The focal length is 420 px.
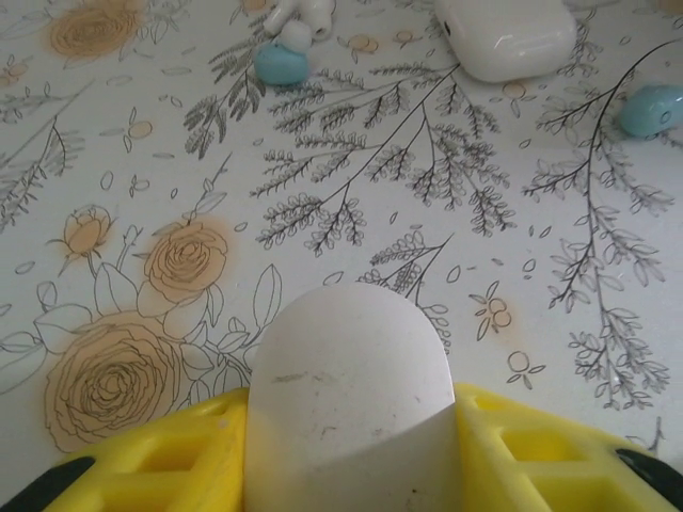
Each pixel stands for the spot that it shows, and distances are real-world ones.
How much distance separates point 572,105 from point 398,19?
8.6 centimetres

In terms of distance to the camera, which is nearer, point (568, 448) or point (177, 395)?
point (568, 448)

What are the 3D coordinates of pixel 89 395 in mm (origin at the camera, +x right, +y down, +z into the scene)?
(-72, 39, 115)

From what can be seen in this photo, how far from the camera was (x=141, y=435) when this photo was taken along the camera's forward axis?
6.8 cm

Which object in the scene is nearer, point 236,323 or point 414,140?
point 236,323

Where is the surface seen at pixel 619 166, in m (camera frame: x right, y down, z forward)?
(0.096, -0.031, 0.144)

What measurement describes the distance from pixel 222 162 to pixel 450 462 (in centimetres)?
12.5

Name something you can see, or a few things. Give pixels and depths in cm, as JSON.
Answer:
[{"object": "case", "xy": [510, 38], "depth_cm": 15.0}]

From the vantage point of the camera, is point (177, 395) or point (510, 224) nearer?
point (177, 395)

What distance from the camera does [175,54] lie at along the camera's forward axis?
0.605ft

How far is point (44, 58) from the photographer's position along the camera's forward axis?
0.617 feet

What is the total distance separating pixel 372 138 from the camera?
0.15 meters

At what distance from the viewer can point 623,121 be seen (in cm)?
14.7

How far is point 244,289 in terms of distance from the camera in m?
0.13

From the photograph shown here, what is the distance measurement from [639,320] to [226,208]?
0.13 meters

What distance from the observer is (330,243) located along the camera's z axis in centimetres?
13.5

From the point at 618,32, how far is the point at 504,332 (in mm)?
151

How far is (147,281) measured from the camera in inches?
5.18
